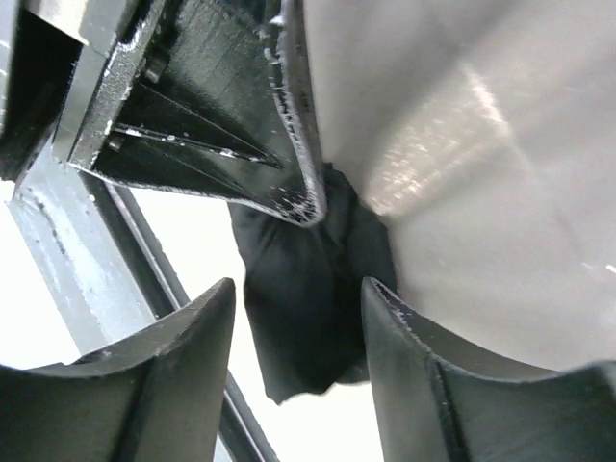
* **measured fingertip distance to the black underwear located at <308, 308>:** 14 millimetres
